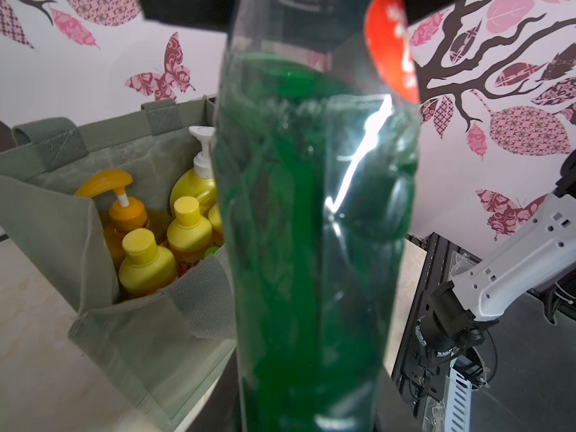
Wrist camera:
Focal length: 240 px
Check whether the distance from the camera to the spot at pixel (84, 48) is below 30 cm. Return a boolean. False
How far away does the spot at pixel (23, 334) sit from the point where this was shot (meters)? Roughly 0.384 m from the viewpoint.
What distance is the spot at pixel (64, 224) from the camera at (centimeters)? Roughly 21.7 cm from the viewpoint.
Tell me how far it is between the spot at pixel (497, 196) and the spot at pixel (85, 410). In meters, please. roughly 0.871 m
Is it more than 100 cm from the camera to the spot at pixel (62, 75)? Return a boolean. False
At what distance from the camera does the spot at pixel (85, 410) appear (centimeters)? It's roughly 34.1 cm from the lens.
